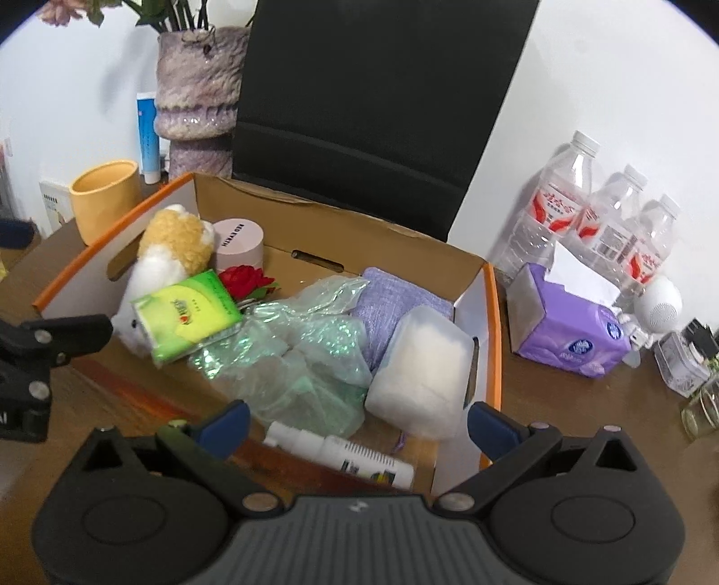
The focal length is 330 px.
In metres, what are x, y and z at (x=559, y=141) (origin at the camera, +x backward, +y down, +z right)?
(-0.301, -0.218, 0.237)

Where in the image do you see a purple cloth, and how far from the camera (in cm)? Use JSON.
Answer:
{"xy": [395, 299], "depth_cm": 29.5}

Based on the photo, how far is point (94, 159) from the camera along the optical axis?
0.536m

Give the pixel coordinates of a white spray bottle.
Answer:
(336, 452)

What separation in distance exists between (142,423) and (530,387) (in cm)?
34.8

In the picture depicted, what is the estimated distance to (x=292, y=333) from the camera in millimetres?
227

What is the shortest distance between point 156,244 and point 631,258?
0.497 meters

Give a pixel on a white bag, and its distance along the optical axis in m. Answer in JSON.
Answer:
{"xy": [427, 364], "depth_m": 0.225}

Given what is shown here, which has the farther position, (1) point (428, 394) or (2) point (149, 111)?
(2) point (149, 111)

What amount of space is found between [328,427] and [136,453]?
5.90 inches

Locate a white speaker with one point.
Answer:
(661, 299)

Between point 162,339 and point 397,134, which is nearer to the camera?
point 162,339

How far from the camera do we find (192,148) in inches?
13.63

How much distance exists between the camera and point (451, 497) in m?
0.057

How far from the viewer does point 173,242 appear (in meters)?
0.213

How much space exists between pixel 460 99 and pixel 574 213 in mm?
190

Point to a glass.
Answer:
[701, 405]

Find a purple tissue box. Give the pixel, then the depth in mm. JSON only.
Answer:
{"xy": [568, 323], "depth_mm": 284}

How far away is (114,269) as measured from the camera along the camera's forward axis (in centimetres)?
23.7

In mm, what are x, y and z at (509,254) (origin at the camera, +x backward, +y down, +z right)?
(-388, -89, 190)

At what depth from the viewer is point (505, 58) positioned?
18.3 centimetres

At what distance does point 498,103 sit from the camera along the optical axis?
0.213 metres

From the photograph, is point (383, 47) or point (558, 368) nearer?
point (383, 47)
